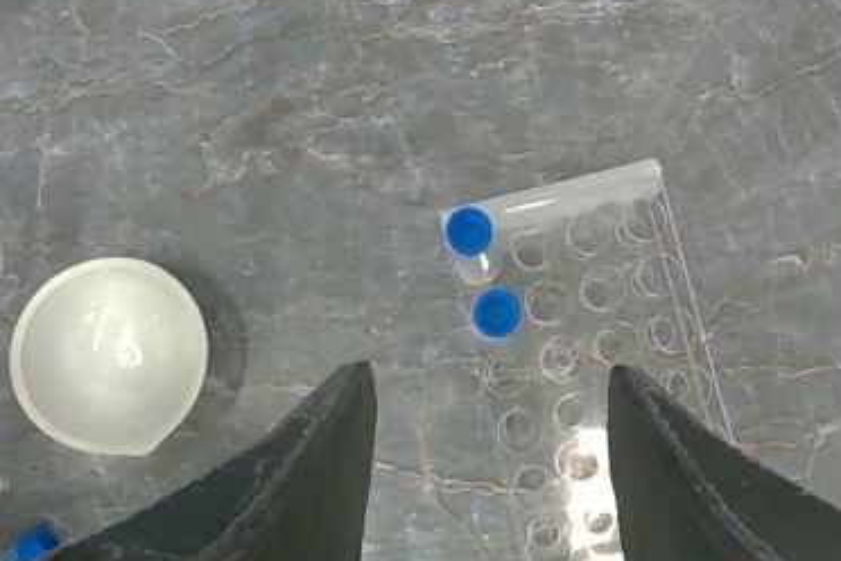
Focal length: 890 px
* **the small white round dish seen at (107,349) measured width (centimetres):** 6.5
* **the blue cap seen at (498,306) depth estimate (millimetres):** 238
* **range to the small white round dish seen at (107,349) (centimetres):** 30.2
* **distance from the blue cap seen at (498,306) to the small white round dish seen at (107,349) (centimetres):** 15.0
